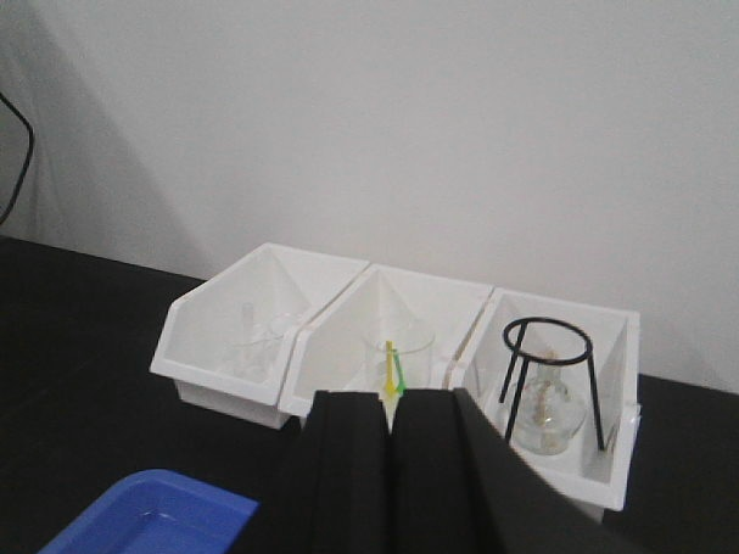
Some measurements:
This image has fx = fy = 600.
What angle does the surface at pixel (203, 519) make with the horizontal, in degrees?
75 deg
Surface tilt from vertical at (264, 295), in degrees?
14 deg
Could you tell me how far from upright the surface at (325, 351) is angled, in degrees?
5 deg
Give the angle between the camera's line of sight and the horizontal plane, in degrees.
26 deg
